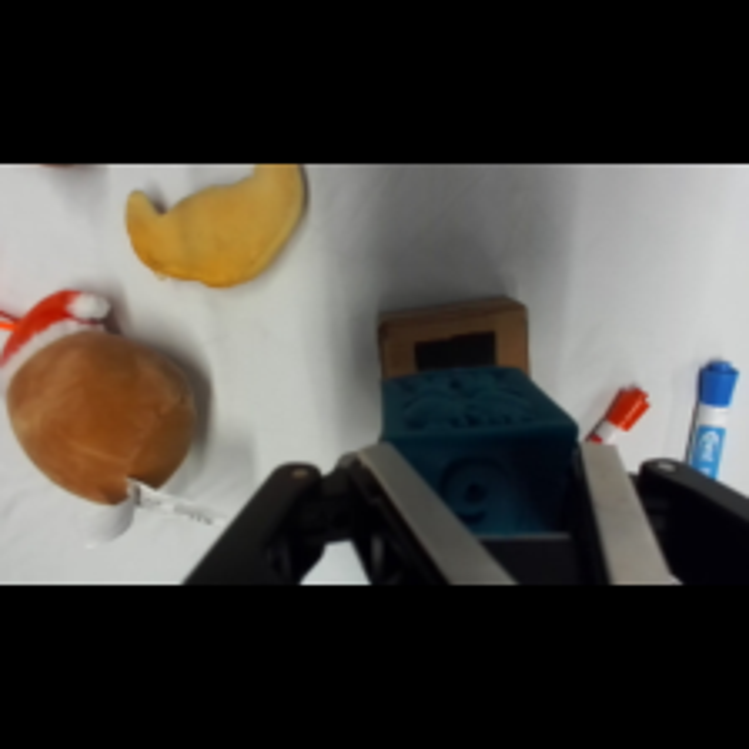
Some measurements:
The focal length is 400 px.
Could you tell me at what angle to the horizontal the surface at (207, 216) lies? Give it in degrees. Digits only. 9
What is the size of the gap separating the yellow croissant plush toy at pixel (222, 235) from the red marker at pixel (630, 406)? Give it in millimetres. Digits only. 240
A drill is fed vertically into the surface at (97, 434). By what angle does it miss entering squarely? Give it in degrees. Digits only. 19
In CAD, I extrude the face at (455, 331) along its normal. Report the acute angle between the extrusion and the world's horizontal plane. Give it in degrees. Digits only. 82
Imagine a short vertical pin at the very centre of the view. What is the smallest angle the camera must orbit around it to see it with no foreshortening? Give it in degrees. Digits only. 73
